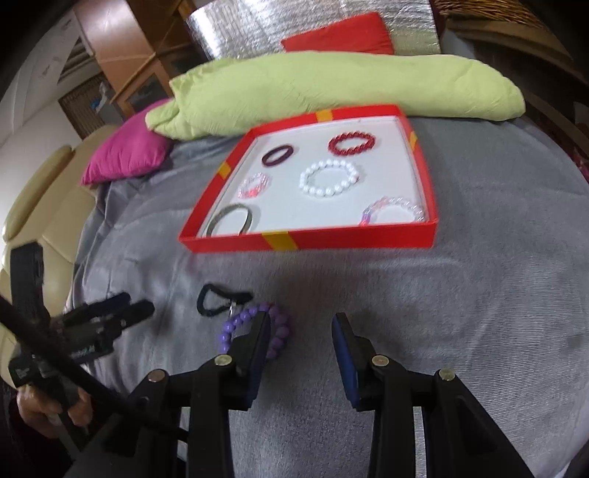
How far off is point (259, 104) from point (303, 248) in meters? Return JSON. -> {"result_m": 0.331}
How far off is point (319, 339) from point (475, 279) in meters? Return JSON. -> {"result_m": 0.130}
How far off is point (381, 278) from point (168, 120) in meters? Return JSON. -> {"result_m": 0.619}
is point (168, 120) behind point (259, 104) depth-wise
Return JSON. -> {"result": true}
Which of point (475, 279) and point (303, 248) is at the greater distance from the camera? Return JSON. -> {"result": "point (303, 248)"}
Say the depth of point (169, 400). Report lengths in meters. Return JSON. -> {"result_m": 0.059}
